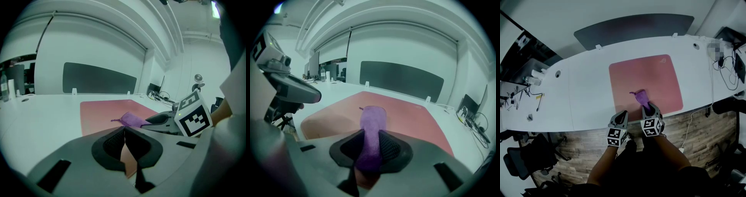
Prompt: How far do you reckon the cloth located at <372, 127> is from pixel <387, 69>?
A. 48.1 cm
B. 20.3 cm
C. 31.2 cm
D. 74.0 cm
Response: A

Prompt: How far do you reckon pixel <404, 75> is from pixel <423, 99>?
A. 17.8 cm
B. 27.4 cm
Response: B

Prompt: How far do you reckon pixel <357, 85> is from pixel <421, 97>?
A. 64.7 cm
B. 29.6 cm
C. 13.5 cm
D. 141.8 cm
Response: A

